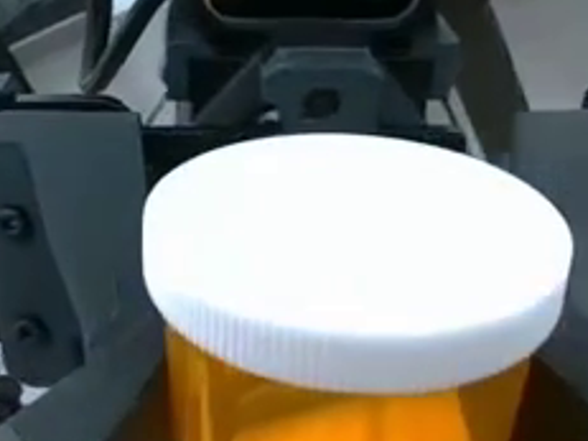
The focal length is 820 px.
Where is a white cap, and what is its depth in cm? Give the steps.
Location: (360, 256)
Opposite edges: (143, 265), (568, 265)
Size in the image = 568 - 143 = 425 px
True size ~ 4.2 cm
Distance = focal length * true size / size in the image = 820 * 4.2 / 425 = 8.1 cm
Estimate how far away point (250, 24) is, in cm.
16.4
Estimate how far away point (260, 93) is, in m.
0.164
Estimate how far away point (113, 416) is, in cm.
7.6
